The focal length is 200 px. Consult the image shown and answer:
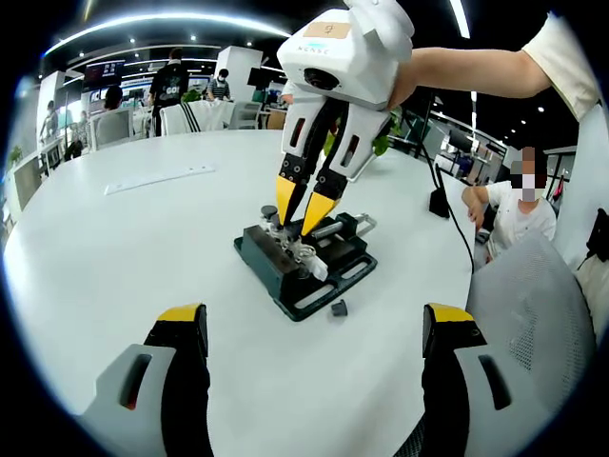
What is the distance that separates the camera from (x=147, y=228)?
232 mm

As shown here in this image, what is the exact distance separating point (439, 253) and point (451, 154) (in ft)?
17.10

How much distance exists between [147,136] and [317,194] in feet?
9.24

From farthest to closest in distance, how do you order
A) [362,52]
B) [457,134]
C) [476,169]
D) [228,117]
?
[476,169] > [457,134] > [228,117] > [362,52]

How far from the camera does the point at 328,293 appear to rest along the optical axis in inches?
8.34

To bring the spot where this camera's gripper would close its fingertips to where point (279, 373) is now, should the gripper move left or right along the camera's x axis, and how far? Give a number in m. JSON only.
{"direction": "left", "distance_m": 0.030}

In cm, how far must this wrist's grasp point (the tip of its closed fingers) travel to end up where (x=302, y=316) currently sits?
7.5

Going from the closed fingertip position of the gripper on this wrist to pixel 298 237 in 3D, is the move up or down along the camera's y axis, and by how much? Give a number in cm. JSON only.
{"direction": "up", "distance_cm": 4.1}

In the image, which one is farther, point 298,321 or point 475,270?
point 475,270

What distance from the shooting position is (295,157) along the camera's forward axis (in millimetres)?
173

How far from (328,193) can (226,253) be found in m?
0.15

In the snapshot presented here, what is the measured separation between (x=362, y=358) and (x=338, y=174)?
16.9cm

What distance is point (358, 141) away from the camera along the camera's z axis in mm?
148

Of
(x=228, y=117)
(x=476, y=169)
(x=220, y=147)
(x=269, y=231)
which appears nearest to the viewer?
(x=269, y=231)

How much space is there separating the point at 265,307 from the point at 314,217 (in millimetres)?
103

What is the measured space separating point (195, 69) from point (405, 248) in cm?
647.4

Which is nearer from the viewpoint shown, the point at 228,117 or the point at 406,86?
the point at 406,86

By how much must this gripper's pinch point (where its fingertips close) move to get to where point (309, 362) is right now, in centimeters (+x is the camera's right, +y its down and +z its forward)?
(-0.5, 6.5, 2.8)

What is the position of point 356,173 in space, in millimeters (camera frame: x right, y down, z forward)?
(36, -38, 156)

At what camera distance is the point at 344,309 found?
0.19 metres

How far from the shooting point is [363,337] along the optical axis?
0.17 m

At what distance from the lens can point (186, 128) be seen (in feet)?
2.67

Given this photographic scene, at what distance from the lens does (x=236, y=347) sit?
0.464 ft

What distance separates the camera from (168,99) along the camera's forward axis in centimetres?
151.7

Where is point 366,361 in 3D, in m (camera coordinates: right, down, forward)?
(0.052, 0.132, 0.150)

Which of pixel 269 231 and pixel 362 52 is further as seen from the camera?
pixel 269 231

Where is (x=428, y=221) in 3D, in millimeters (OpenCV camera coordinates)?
(304, 2, 460)
